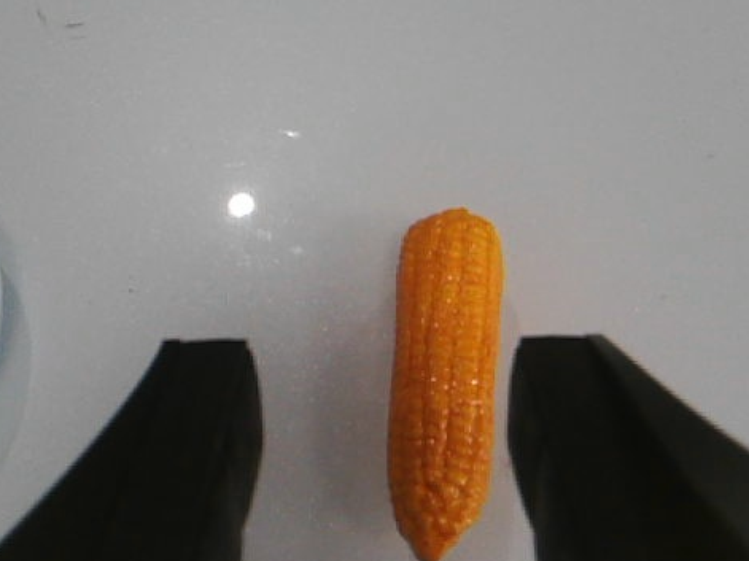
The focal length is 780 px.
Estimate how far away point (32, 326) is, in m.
0.350
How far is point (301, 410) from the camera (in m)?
0.327
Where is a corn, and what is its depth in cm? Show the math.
Location: (450, 266)
Opposite edges: (391, 382), (493, 388)
Size in the image = √((493 - 391)² + (388 - 382)²) = 102 px
Physical size ≈ 3.8 cm
Depth = focal length × physical size / size in the image = 780 × 3.8 / 102 = 29.1 cm
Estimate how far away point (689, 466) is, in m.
0.081
